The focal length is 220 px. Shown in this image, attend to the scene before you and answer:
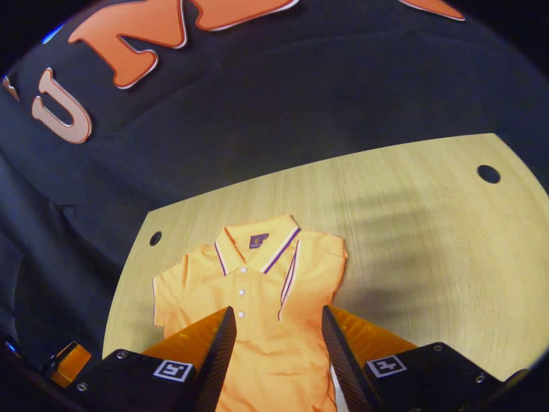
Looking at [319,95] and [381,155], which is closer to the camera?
[319,95]

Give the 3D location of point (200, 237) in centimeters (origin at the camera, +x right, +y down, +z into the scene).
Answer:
(-16.9, 8.1, 47.1)

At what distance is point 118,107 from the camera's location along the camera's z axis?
0.324 metres

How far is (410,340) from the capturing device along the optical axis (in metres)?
0.176

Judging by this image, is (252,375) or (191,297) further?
(191,297)

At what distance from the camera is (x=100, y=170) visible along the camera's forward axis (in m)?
0.509

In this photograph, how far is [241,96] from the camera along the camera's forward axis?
33.2 cm

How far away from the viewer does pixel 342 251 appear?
0.932 ft

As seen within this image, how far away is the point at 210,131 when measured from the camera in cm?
40.5

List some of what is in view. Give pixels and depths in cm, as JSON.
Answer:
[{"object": "orange polo shirt", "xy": [256, 323], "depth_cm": 27.5}, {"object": "wooden worktop", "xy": [446, 255], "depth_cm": 22.6}]

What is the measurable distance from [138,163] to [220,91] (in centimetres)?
33.6

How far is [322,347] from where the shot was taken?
214 mm

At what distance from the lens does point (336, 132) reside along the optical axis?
0.394 metres

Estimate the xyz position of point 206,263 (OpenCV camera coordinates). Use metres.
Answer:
(-0.131, 0.124, 0.393)

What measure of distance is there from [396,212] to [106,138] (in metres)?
0.652

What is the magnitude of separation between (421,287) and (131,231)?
89.5 cm

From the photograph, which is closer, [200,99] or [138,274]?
[200,99]

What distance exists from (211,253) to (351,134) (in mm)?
386
